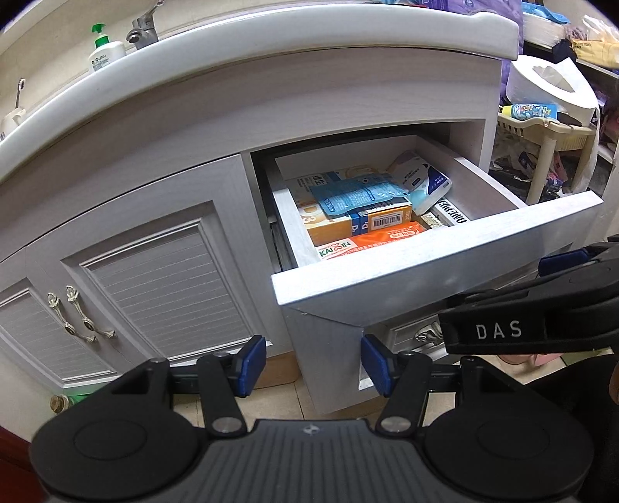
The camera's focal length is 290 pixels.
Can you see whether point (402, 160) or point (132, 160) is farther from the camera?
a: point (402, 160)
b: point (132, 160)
a
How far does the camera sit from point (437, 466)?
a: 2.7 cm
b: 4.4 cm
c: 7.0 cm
b
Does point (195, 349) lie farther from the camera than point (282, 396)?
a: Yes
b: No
b
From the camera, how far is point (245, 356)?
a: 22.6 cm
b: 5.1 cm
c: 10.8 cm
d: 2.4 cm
c
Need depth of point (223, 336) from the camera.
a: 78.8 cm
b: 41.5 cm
b
